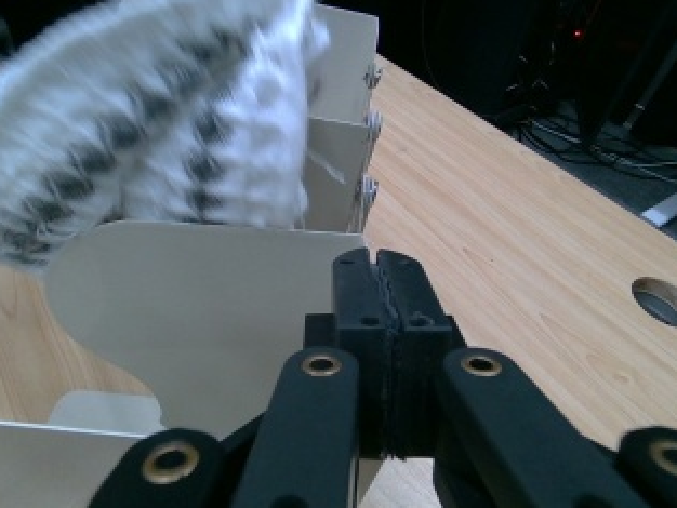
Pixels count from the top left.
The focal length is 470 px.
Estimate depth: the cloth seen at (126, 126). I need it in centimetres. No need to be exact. 12 cm
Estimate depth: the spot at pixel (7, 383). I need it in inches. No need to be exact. 10 in
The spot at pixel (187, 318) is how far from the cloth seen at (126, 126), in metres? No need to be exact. 0.05 m
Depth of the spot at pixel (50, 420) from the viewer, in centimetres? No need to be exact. 24 cm
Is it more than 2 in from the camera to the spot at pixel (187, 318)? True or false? true
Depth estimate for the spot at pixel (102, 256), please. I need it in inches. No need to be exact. 5 in
